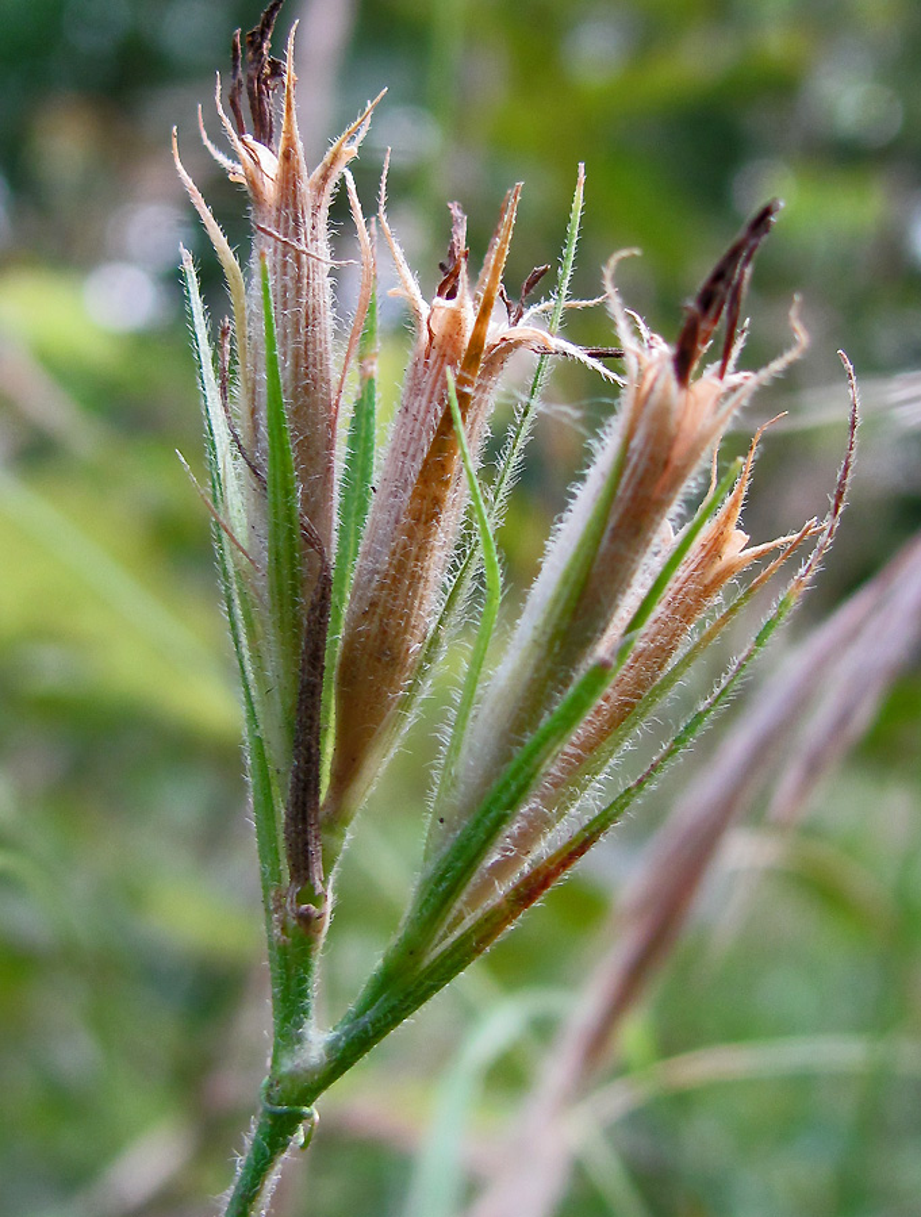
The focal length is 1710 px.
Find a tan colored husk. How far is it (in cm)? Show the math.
Position in the image: (628, 534)
Endpoints: (465, 802), (794, 307)
Span in pixels = √((794 - 465)² + (802 - 307)²) = 594 px
Real span ≈ 1.9 cm
Depth = focal length × real span / span in pixels = 1710 × 1.9 / 594 = 5.5 cm
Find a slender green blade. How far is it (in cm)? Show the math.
Position in the image: (507, 465)
Endpoints: (406, 717), (580, 165)
Span in pixels = √((580 - 406)² + (717 - 165)²) = 579 px
Real span ≈ 1.9 cm
Depth = focal length × real span / span in pixels = 1710 × 1.9 / 579 = 5.6 cm
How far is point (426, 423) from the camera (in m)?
0.06
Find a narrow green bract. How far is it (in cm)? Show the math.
Position in the image: (280, 510)
Endpoints: (264, 263), (292, 701)
Span in pixels = √((292 - 264)² + (701 - 263)²) = 439 px
Real span ≈ 1.4 cm
Depth = focal length × real span / span in pixels = 1710 × 1.4 / 439 = 5.5 cm
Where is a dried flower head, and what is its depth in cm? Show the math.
Position in the image: (418, 568)
Endpoints: (248, 1209), (280, 0)
Span in pixels = √((280 - 248)² + (1209 - 0)²) = 1209 px
Real span ≈ 3.9 cm
Depth = focal length × real span / span in pixels = 1710 × 3.9 / 1209 = 5.5 cm
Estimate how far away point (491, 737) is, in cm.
5.5
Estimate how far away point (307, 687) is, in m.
0.06
